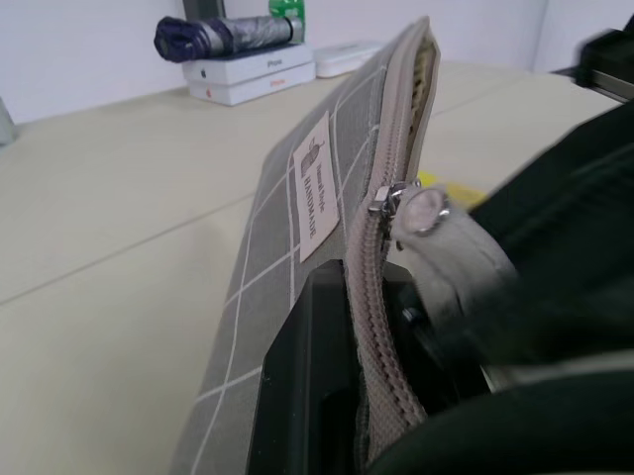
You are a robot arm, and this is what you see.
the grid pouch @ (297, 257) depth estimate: 134mm
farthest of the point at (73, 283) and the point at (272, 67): The point at (272, 67)
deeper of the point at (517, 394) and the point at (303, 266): The point at (303, 266)
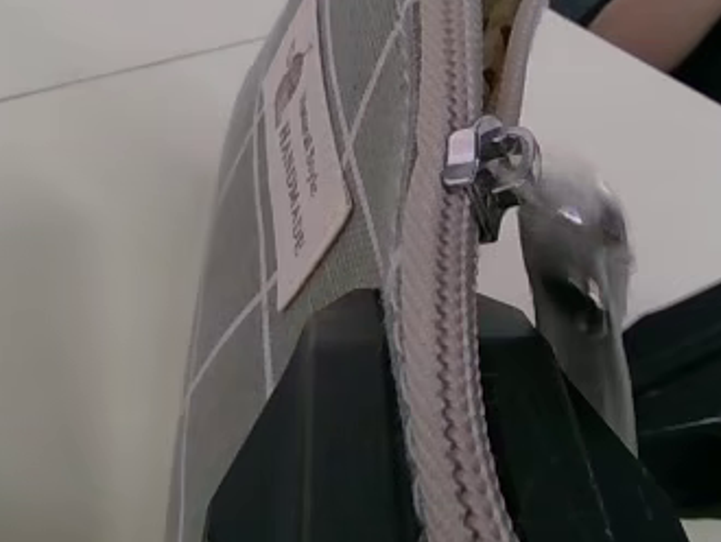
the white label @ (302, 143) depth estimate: 130mm
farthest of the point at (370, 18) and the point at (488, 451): The point at (370, 18)
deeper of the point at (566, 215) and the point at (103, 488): The point at (103, 488)
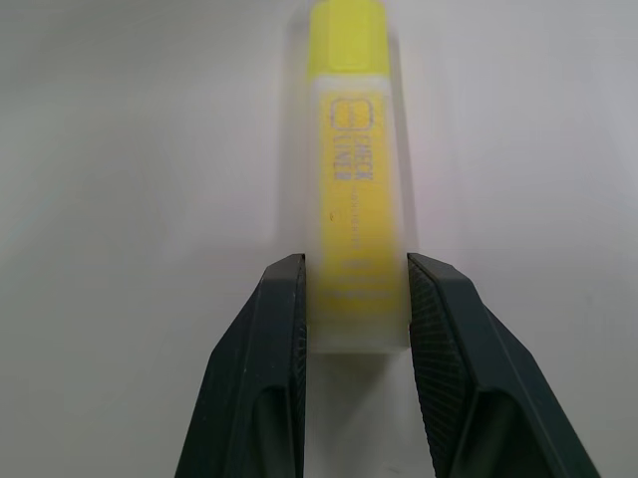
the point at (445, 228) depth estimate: 113mm
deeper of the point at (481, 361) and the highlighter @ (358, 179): The highlighter @ (358, 179)
